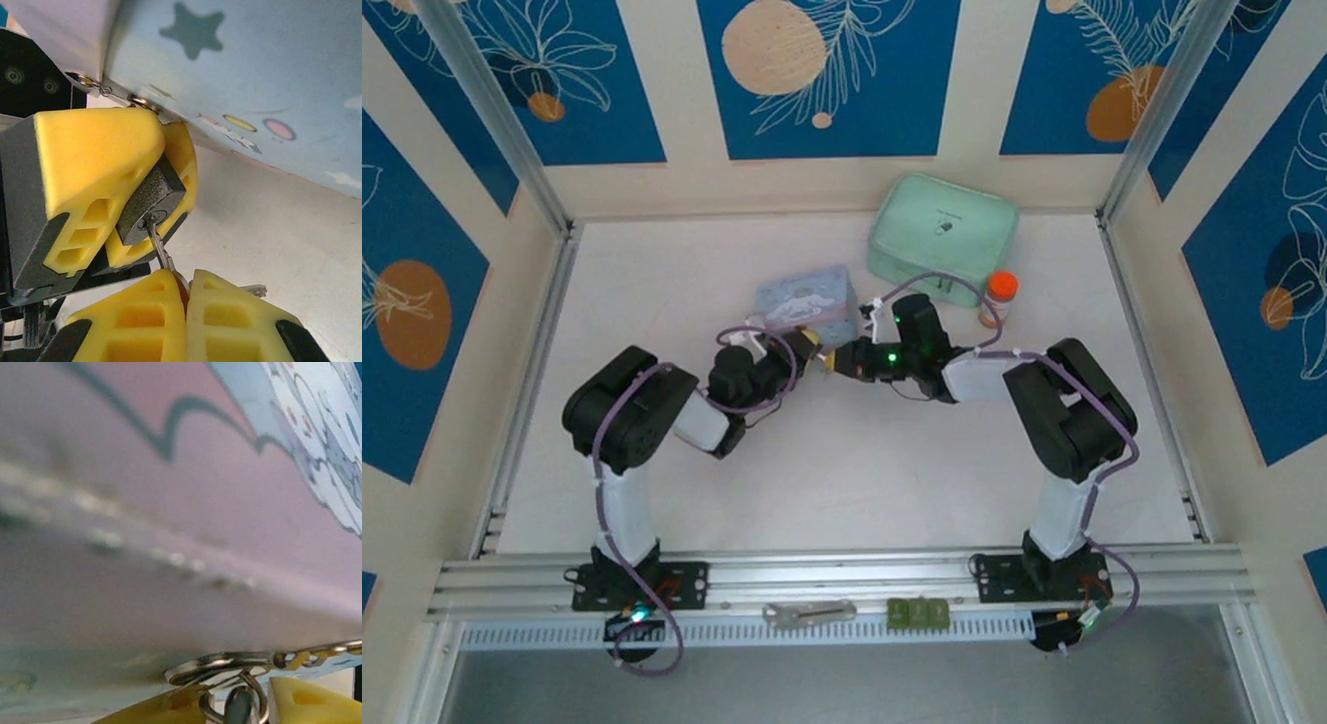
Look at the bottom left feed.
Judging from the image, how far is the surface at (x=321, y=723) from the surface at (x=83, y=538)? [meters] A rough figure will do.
Roughly 0.05 meters.
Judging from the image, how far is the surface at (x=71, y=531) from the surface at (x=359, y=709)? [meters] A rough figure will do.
Roughly 0.06 meters.
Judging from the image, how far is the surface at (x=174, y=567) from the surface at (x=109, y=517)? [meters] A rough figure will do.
Roughly 0.01 meters.
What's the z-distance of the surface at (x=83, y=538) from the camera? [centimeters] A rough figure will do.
Roughly 4 centimeters.
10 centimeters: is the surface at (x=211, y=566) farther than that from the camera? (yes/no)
No.
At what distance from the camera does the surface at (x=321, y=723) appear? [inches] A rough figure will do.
Roughly 3 inches.
